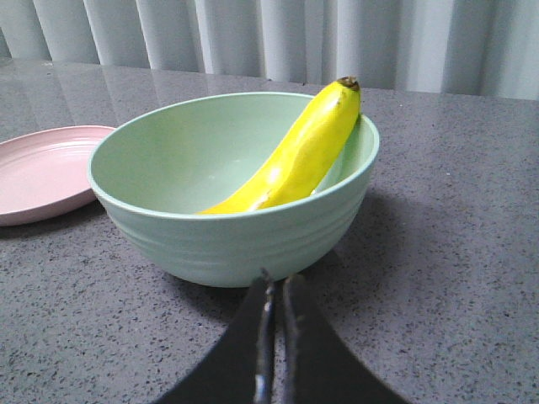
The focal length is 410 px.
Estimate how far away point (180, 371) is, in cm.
23.8
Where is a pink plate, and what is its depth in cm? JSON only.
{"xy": [44, 183], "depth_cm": 44.5}
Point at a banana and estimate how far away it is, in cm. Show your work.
Location: (306, 153)
Edge pixels: (278, 146), (317, 185)
Span in pixels = √((317 - 278)² + (185 - 146)²) = 55 px
Real span ≈ 4.1 cm
Depth = focal length · real span / span in pixels = 410 · 4.1 / 55 = 30.6 cm
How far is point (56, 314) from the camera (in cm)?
28.3
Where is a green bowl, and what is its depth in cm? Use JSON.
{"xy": [182, 156], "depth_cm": 36.3}
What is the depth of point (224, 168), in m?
0.376
